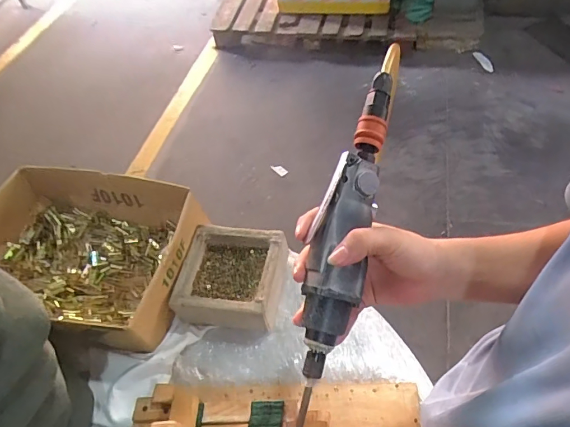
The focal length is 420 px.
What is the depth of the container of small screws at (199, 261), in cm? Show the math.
Endpoints: (176, 279), (284, 279)
True span ≈ 19.5 cm
Span in the image = 284 - 176 = 108 px
Depth = focal length · true span / span in the image = 420 · 19.5 / 108 = 75.8 cm
